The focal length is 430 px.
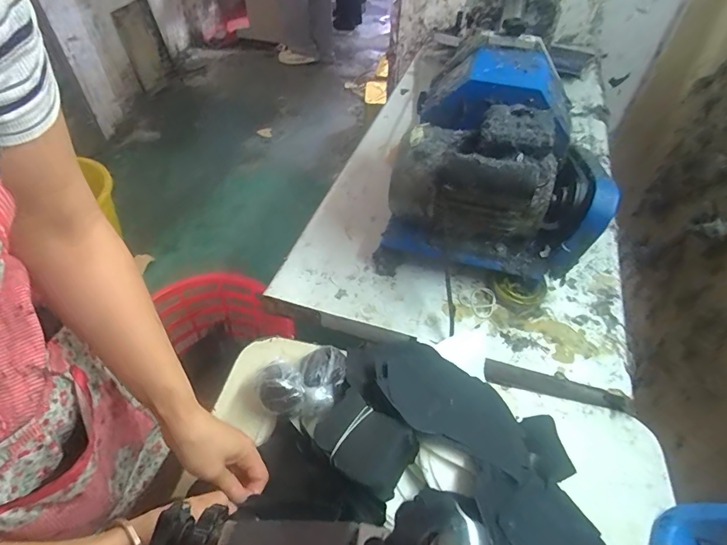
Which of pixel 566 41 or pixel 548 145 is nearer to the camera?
pixel 548 145

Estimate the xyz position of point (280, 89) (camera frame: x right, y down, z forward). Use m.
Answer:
(-0.476, -1.041, 2.422)

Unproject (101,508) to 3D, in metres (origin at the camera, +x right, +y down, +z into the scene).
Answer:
(-0.258, 0.232, 0.412)

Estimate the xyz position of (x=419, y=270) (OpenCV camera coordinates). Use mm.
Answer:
(88, -3, 679)

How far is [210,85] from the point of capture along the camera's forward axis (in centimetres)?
234.6

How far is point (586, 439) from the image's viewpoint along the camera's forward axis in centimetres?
52.2

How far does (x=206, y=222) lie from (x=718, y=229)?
1.711 metres

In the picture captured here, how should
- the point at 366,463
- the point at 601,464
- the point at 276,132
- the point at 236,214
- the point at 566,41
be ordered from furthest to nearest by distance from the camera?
the point at 276,132 → the point at 236,214 → the point at 566,41 → the point at 601,464 → the point at 366,463

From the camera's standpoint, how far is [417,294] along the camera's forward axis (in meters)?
0.645

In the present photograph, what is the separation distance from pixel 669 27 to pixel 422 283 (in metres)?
1.429

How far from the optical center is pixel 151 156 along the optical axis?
2.151 meters

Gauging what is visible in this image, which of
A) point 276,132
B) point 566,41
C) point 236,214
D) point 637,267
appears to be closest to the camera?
point 637,267

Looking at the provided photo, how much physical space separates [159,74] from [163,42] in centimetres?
17.4

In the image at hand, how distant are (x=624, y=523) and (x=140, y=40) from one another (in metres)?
2.802

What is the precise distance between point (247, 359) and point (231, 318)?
77.3 centimetres

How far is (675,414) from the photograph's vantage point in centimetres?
82.1

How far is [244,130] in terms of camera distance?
7.224 feet

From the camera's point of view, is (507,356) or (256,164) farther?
(256,164)

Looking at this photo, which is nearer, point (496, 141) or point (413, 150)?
point (496, 141)

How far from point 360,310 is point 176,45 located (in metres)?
2.490

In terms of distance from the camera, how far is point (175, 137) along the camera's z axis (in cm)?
219.6

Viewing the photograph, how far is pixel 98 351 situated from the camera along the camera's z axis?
39.3 cm

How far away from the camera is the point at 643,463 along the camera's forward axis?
19.71 inches
